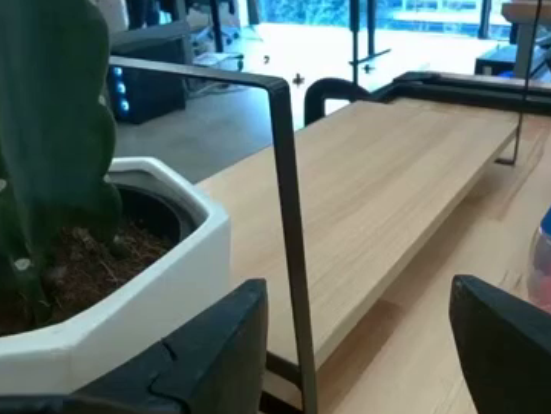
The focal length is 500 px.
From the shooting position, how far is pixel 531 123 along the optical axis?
63.9cm

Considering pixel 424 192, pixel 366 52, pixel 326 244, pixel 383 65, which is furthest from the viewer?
pixel 366 52

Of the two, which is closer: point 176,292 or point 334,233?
point 176,292

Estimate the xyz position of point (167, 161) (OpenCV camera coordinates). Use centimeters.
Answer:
(-58.0, -24.5, 275.5)

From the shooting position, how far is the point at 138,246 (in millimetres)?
196

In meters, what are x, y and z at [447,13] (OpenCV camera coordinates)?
(1.381, -1.550, 3.879)

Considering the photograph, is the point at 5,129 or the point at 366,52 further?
the point at 366,52

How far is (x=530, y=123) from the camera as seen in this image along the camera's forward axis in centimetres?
63.9

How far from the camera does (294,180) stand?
0.615ft

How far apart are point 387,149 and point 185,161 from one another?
7.701 feet

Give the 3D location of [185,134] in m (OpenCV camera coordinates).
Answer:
(-0.547, -0.450, 3.132)

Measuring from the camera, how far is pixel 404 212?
359mm

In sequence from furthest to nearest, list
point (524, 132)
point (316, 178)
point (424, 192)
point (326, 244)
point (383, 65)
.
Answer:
point (383, 65) > point (524, 132) > point (316, 178) > point (424, 192) > point (326, 244)

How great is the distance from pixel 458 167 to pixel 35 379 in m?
0.376

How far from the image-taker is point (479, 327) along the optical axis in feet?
0.282

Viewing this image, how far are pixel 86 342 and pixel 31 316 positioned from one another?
0.045 m

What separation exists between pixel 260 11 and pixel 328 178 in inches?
174.55

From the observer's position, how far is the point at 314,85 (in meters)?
0.726

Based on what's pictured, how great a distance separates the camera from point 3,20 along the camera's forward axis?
0.130m

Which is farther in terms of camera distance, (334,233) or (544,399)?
(334,233)

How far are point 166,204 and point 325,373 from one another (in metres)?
0.151

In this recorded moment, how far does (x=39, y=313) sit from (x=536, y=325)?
14.1cm

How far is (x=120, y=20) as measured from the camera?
11.898ft
